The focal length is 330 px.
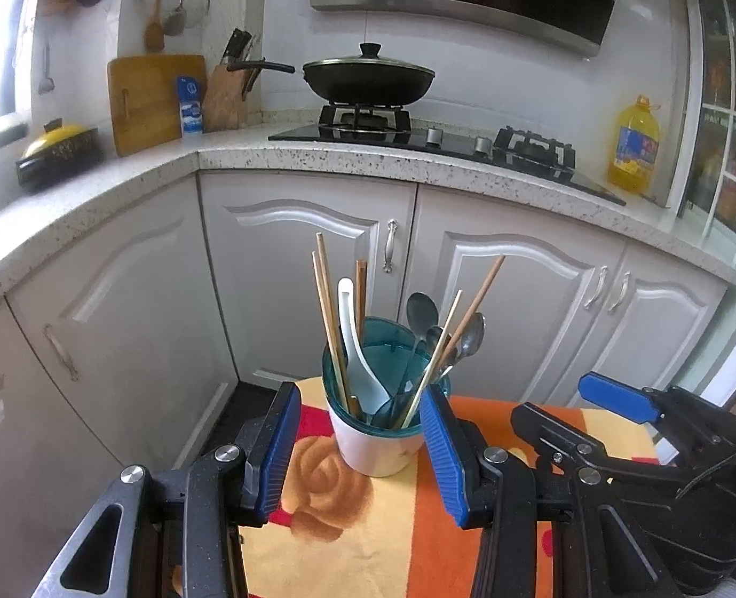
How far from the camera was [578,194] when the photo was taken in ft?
1.60

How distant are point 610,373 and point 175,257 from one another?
1.09 meters

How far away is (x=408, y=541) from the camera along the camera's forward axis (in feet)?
0.88

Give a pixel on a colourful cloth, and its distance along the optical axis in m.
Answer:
(364, 553), 0.255 m

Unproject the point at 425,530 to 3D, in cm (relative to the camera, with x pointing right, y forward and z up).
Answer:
(6.2, 27.8, -24.1)

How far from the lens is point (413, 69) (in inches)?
22.84

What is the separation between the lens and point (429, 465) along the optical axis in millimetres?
345

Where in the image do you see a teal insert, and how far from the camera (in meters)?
(394, 350), 0.347 meters

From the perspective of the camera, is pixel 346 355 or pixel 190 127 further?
pixel 190 127

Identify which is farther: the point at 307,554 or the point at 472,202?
the point at 472,202

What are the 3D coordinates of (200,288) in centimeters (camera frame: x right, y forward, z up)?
(-39.2, 70.3, 2.9)

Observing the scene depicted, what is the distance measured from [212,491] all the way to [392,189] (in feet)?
1.82

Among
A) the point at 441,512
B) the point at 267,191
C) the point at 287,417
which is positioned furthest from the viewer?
the point at 267,191

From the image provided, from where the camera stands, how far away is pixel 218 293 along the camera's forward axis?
77.3cm

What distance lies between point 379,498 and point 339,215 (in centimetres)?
48.1

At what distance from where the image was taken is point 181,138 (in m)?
0.77

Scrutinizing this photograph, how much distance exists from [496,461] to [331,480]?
0.31 m

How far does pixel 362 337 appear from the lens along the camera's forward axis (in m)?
0.33

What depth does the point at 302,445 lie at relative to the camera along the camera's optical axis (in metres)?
0.36

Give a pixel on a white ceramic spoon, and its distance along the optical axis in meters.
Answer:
[356, 350], 0.291 meters
